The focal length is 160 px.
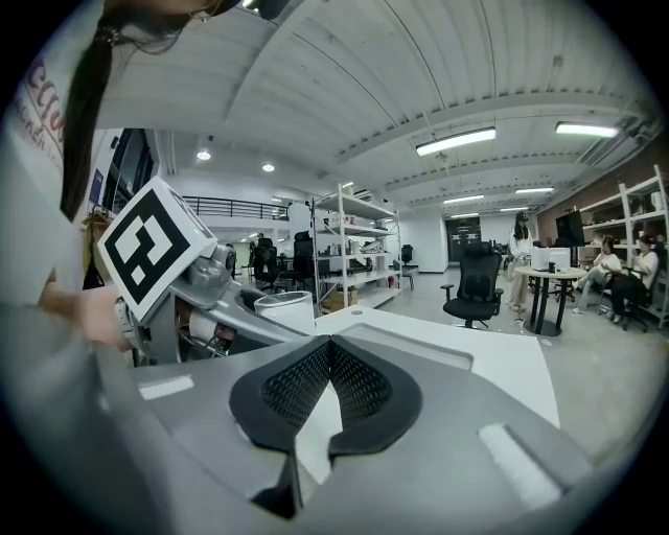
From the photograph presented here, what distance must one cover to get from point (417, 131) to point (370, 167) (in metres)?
1.217

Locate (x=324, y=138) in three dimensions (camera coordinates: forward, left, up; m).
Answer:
(1.637, 0.133, 1.555)

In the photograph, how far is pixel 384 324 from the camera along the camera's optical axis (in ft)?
1.429

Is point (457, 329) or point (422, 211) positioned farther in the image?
point (422, 211)

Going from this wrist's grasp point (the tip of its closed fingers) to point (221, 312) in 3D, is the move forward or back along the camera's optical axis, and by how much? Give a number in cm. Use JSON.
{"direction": "back", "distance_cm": 2.1}

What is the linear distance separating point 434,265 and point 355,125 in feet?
14.118

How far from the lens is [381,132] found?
153.2cm

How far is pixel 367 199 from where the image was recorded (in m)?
5.208

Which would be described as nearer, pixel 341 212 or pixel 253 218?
pixel 341 212

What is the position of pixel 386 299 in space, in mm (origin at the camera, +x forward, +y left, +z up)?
(2158, -722, -491)

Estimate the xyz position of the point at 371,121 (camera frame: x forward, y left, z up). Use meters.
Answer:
(1.366, -0.399, 1.579)

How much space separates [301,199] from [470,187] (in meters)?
5.864

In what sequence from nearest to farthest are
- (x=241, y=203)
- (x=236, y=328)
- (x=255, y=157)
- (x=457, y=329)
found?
(x=236, y=328) → (x=457, y=329) → (x=255, y=157) → (x=241, y=203)

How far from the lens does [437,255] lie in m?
4.245

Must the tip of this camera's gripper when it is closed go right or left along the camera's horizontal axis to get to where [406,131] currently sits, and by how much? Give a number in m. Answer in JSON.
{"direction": "right", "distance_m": 0.772}

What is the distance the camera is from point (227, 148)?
11.028 ft

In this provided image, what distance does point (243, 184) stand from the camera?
4929 millimetres

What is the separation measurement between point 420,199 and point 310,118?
12.281 feet

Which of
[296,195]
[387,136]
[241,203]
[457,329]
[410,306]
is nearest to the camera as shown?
[457,329]

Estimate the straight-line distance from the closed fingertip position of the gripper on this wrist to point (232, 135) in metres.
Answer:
2.192

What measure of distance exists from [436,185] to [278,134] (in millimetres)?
3335

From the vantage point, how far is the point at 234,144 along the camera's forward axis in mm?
3295

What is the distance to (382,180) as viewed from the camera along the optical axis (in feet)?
9.504

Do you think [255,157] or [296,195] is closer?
[255,157]

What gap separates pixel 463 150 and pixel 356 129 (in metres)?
1.657

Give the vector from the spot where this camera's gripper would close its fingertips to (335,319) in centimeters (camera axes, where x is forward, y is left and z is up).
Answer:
(40.7, -0.6, -13.0)

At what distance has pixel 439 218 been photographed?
4065mm
